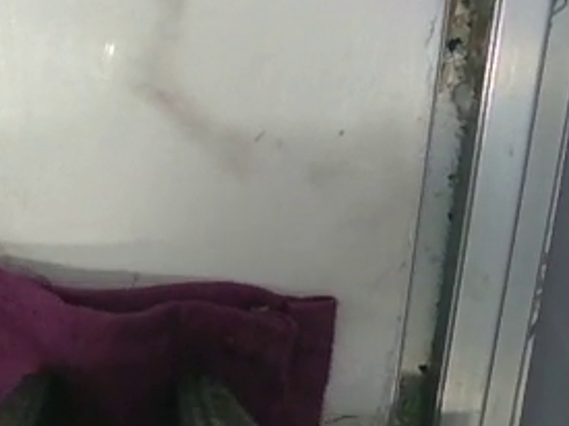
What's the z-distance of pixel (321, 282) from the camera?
14.8 cm
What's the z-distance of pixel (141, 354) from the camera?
13.6 cm
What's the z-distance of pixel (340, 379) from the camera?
15.3 cm
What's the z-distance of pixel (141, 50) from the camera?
13.4 cm
